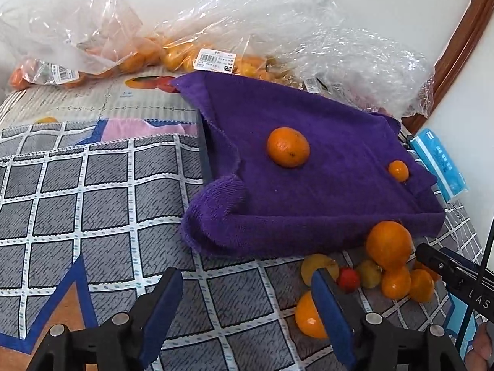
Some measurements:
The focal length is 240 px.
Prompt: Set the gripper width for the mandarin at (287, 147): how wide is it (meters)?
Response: Best guess: 0.042 meters.

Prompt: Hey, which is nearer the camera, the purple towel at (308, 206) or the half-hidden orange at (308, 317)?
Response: The half-hidden orange, it seems.

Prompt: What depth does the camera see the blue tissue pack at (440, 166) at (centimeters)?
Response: Roughly 34.5 centimeters from the viewpoint.

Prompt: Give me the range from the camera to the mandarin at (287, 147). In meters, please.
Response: The mandarin at (287, 147) sits about 0.203 meters away.

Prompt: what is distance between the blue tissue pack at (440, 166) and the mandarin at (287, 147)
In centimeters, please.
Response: Around 38.2 centimeters, point to point.

